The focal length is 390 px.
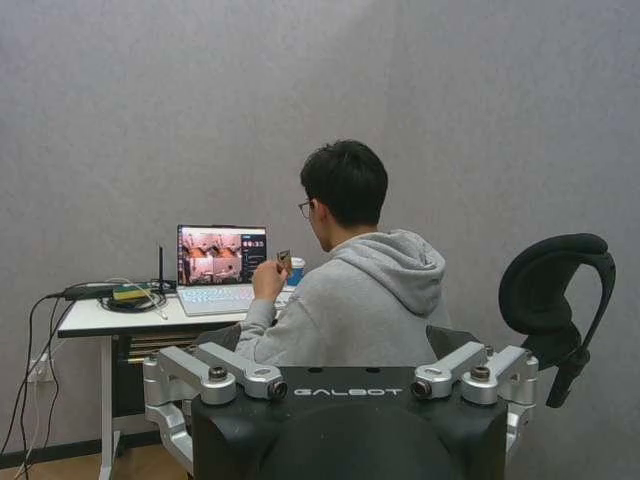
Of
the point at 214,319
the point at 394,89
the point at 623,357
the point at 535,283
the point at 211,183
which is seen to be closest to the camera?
the point at 535,283

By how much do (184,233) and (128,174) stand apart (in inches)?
13.95

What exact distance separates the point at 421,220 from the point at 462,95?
1.669ft

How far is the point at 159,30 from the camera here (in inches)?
59.34

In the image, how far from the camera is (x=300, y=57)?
5.642ft

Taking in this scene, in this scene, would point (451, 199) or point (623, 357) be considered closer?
point (623, 357)

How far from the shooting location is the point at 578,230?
1.037 meters

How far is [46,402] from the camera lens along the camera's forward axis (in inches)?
61.14

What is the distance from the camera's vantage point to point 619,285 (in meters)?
0.946

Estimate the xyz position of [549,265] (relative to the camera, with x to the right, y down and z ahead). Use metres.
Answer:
(0.348, 0.034, 0.579)

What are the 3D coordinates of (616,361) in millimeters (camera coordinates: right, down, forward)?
(737, 291, 953)

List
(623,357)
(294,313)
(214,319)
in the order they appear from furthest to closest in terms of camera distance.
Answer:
1. (214,319)
2. (623,357)
3. (294,313)

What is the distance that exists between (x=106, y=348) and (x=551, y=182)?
1535 millimetres

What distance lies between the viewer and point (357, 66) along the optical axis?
1.821 m

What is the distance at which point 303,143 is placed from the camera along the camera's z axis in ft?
5.856

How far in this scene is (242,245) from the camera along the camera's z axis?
5.144 ft

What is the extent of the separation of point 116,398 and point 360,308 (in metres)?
1.188

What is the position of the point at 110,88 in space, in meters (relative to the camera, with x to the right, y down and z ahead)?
(-0.778, -0.587, 1.480)

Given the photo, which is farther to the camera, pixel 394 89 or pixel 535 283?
pixel 394 89

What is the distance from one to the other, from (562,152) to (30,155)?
176.3cm

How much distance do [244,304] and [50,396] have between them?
0.918 meters

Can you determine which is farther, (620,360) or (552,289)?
(620,360)

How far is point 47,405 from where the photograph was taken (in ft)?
5.104
